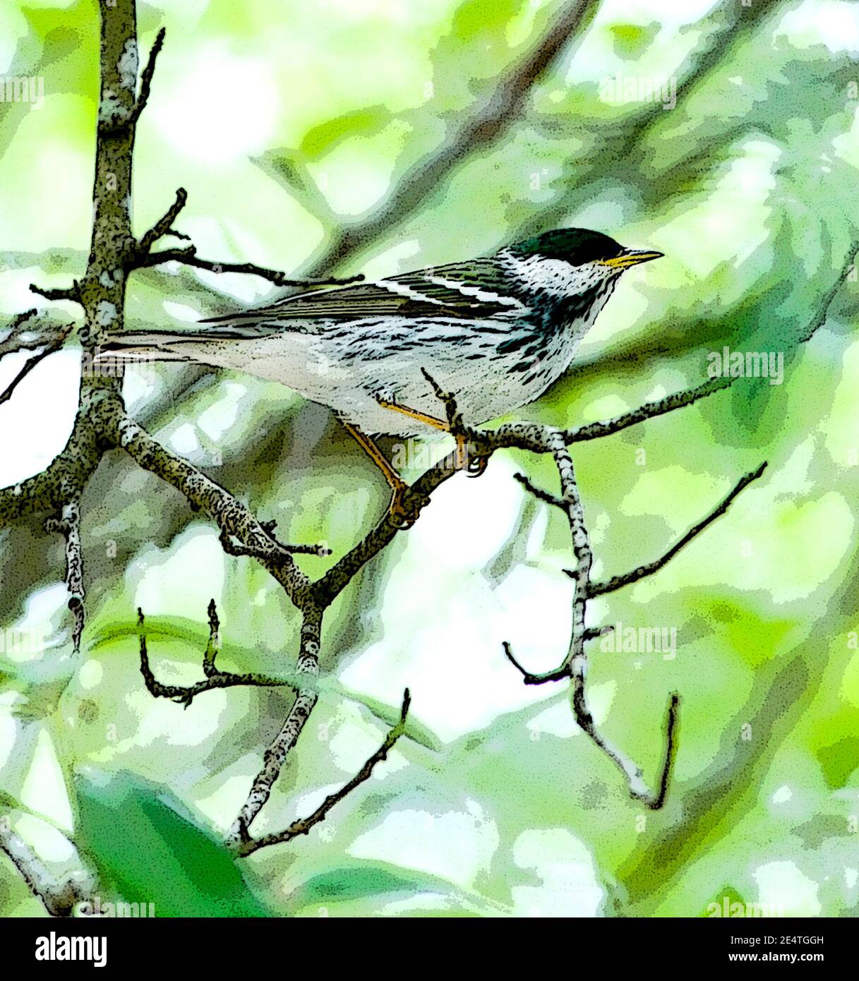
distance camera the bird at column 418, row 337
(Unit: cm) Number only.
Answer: 31
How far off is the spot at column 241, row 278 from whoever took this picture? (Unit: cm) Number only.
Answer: 33
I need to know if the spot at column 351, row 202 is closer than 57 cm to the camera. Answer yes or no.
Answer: yes
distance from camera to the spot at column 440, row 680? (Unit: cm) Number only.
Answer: 32
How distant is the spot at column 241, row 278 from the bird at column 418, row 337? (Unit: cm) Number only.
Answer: 5
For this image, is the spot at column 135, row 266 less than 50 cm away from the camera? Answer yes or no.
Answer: yes
